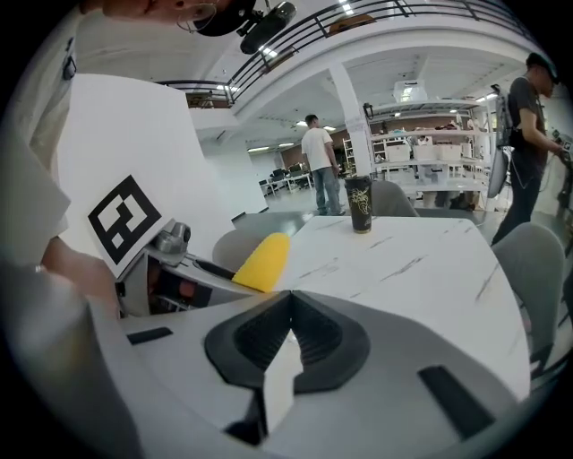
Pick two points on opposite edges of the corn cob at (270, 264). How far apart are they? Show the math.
True size ≈ 4.0 cm
Edge pixels: (252, 253), (282, 272)
Size in the image = √((282 - 252)² + (272 - 253)²) = 36 px
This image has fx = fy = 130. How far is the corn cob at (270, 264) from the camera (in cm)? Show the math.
Depth = focal length × true size / size in the image = 130 × 4.0 / 36 = 14.4 cm
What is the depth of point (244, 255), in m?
0.698
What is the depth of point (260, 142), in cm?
468.8
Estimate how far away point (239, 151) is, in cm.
408.1
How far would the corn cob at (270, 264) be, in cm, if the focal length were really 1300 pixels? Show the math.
Depth = focal length × true size / size in the image = 1300 × 4.0 / 36 = 144.4 cm
